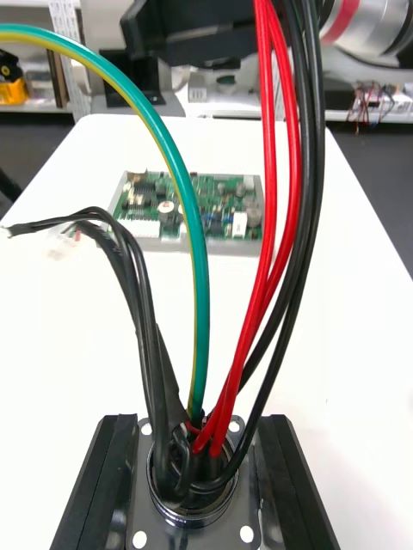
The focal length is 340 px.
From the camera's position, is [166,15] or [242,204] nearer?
[166,15]

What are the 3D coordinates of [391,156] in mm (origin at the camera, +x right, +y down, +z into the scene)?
(1334, -835, 2382)

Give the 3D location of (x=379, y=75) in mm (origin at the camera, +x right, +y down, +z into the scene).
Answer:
(1344, -1519, 2546)

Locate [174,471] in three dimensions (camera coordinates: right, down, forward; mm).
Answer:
(-8, 52, 87)

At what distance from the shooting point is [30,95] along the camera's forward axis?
247.5 cm

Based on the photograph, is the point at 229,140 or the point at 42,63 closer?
the point at 229,140

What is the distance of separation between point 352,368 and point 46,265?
19.38 inches

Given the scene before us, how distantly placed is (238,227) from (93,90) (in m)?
1.84

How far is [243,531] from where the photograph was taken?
79 millimetres

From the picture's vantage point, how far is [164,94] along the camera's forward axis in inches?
73.44

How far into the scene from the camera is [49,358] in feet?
1.43

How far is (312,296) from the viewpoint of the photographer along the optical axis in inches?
20.75

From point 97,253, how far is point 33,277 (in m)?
0.11

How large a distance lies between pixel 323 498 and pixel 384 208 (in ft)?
6.33

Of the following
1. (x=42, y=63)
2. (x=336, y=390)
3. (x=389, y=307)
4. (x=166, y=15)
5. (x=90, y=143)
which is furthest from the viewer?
(x=42, y=63)

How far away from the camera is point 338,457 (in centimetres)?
35.9

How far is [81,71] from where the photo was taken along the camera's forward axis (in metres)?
1.63

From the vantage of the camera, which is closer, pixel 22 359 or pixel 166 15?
pixel 166 15

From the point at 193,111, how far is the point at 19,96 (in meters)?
1.25

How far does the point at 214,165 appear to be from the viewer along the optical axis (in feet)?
2.70

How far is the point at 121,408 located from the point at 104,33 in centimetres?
190.8

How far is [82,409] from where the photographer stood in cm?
38.9

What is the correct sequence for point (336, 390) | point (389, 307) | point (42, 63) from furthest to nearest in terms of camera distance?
1. point (42, 63)
2. point (389, 307)
3. point (336, 390)
